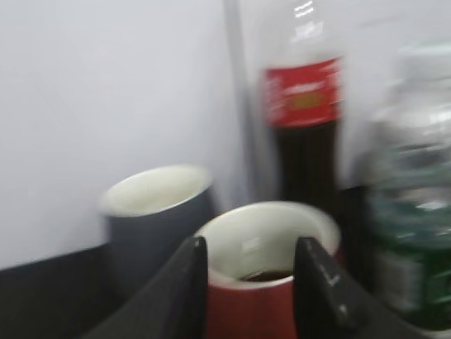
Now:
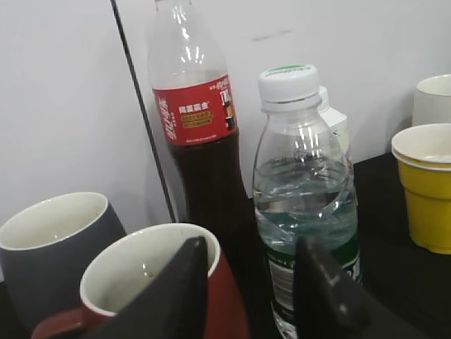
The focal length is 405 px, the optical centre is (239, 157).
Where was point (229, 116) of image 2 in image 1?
[337, 100]
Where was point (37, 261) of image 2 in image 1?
[143, 227]
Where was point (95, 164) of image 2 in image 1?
[189, 142]
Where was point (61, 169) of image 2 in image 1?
[158, 144]
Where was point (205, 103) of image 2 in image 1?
[315, 85]
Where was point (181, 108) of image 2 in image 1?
[289, 88]
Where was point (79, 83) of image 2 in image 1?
[183, 61]
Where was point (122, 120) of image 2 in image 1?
[219, 100]
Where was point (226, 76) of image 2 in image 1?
[341, 57]
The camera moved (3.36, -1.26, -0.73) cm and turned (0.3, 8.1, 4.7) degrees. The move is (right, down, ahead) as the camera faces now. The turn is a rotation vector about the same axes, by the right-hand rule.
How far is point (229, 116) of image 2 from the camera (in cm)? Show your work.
Same point in image 1: (337, 100)
Lens distortion: small
Without the rotation = (337, 100) rotated by (-0.3, -8.1, -4.7) degrees = (273, 98)
Shift in x = 273 - 229 = 44 px
Pixels from centre = 273 - 239 = 34 px
Depth = (focal length * move right - pixels from centre * move ahead) / shift = (405 * 3.36 - 34 * (-0.73)) / 44 = (1360.8 - (-24.82)) / 44 = 1385.62 / 44 = 31.5 cm
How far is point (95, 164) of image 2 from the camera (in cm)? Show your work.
Same point in image 1: (189, 142)
Lens distortion: small
Without the rotation = (189, 142) rotated by (-0.3, -8.1, -4.7) degrees = (128, 150)
Shift in x = 128 - 95 = 33 px
Pixels from centre = 128 - 239 = -111 px
Depth = (focal length * move right - pixels from centre * move ahead) / shift = (405 * 3.36 - (-111) * (-0.73)) / 33 = (1360.8 - 81.03) / 33 = 1279.77 / 33 = 38.8 cm
